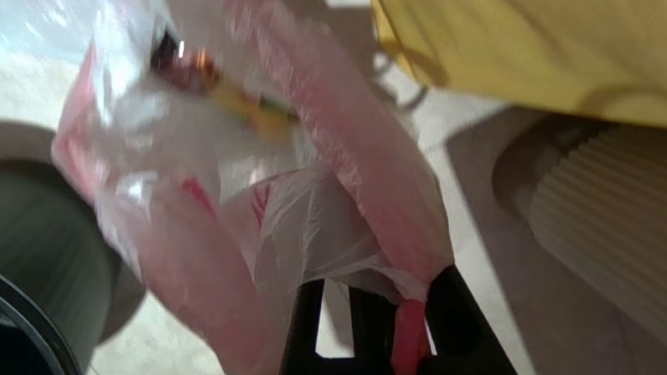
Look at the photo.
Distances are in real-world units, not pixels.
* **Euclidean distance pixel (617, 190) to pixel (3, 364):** 62.1 cm
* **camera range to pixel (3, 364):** 56.5 cm
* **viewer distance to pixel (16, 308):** 34.5 cm
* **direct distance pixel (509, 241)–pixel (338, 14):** 34.9 cm
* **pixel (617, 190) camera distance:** 45.7 cm
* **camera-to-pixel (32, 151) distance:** 56.7 cm
